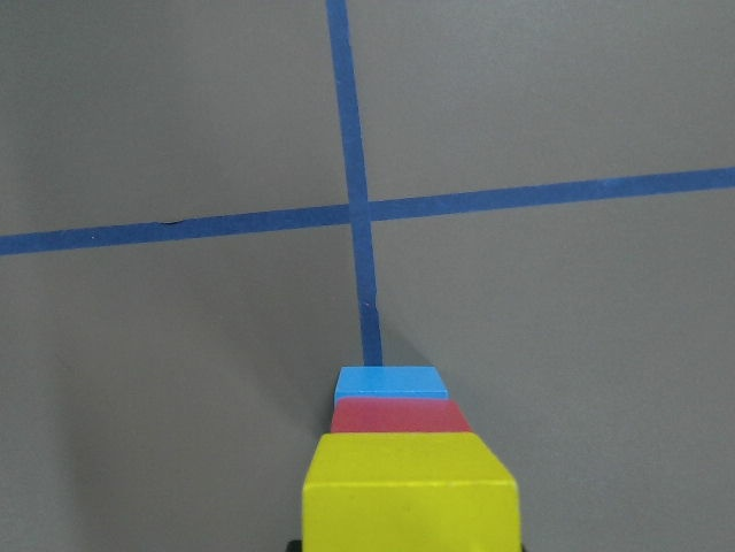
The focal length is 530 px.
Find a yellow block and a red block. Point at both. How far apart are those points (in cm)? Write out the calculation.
Yellow block: pixel (381, 491), depth: about 13.2 cm
Red block: pixel (358, 414), depth: about 19.8 cm
Difference in the image plane: about 0.7 cm
Depth difference = 19.8 - 13.2 = 6.6 cm
Total distance = sqrt(difference in the image plane^2 + depth difference^2) = sqrt(0.7^2 + 6.6^2) = 6.6 cm
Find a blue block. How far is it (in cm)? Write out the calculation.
Location: (392, 382)
Edge pixels: (337, 385), (441, 381)
Span in pixels = sqrt((441 - 337)^2 + (385 - 381)^2) = 104 px
True span: about 4.7 cm
Distance from the camera = focal length * true span / span in pixels = 530 * 4.7 / 104 = 24.0 cm
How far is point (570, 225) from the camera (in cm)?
26.9
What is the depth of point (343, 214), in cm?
27.1
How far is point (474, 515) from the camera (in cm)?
13.2
